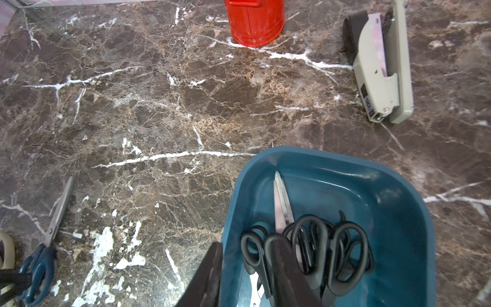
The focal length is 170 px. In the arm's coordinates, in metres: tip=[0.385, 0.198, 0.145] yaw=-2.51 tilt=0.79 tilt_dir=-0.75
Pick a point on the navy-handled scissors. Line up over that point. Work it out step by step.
Navy-handled scissors: at (43, 255)
Going straight down, the gripper lands at: (266, 231)
Error right in the image: about -0.322 m
Error up in the image: about -0.039 m
Image right, in the arm's axes = (cos(yaw), sin(yaw)) = (cos(-2.51), sin(-2.51)) = (-0.807, -0.590)
Image up, in the arm's axes = (-sin(yaw), cos(yaw)) = (0.590, -0.807)
Move = error right * image right + error up * image up = -0.322 * (-0.807, -0.590) + (-0.039) * (0.590, -0.807) = (0.237, 0.221) m
Target = tip + move = (0.385, 0.198) + (0.237, 0.221) = (0.622, 0.419) m
Length of the move = sqrt(0.237^2 + 0.221^2) = 0.324 m
Lined up before the move (within 0.02 m)? 0.324 >= 0.02, so no
